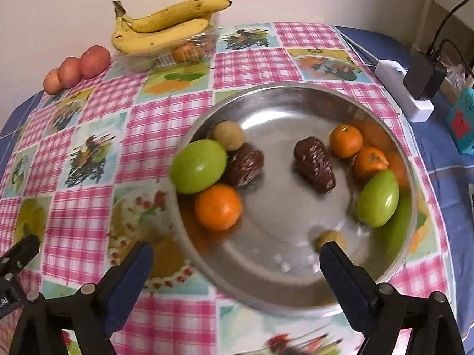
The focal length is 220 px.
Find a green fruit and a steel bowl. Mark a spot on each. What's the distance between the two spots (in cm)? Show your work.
Green fruit: pixel (199, 164), depth: about 16.3 cm
Steel bowl: pixel (264, 262), depth: about 17.7 cm
Gap across the image: about 9.7 cm
Depth gap = 17.7 - 16.3 = 1.4 cm
Straight-line distance = sqrt(gap across the image^2 + depth gap^2) = sqrt(9.7^2 + 1.4^2) = 9.8 cm
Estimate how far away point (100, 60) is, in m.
0.347
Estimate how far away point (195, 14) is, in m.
0.277
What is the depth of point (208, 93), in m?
0.267
